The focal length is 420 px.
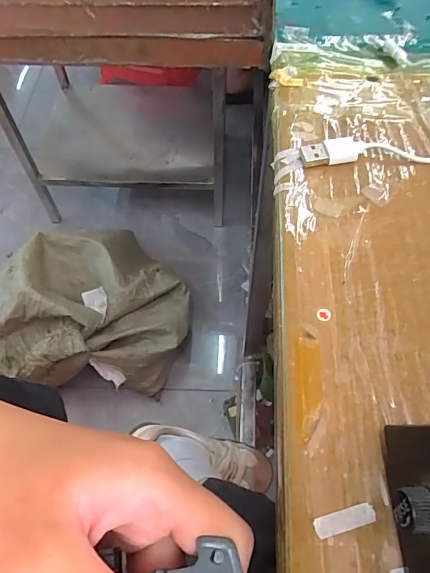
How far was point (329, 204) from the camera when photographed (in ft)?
0.69

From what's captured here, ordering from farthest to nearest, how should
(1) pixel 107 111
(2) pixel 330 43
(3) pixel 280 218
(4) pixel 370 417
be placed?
(1) pixel 107 111
(2) pixel 330 43
(3) pixel 280 218
(4) pixel 370 417

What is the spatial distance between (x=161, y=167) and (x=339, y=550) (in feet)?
3.94

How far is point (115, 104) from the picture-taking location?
1378 millimetres

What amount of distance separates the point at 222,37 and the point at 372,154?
2.029 feet

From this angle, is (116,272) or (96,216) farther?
(96,216)

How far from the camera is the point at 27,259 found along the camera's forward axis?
877 millimetres

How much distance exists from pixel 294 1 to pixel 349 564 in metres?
0.35

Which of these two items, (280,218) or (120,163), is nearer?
(280,218)

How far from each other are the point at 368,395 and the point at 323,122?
157mm

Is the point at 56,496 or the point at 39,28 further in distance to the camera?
the point at 39,28

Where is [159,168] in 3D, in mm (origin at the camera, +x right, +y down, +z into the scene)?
(-163, -345, 1245)

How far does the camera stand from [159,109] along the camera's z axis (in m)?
1.47

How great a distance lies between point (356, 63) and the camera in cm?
27.2

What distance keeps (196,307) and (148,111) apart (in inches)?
29.52

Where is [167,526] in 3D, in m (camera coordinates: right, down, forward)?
(-0.015, 0.074, 0.130)

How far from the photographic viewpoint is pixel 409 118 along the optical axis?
0.24 m

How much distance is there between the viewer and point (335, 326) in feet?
0.58

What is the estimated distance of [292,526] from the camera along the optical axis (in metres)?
0.14

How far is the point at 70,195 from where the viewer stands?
1307 mm

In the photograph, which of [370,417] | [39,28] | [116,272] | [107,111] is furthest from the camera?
[107,111]

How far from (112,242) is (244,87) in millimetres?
745

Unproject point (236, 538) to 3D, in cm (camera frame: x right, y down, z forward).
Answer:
(0.7, 8.2, 13.7)
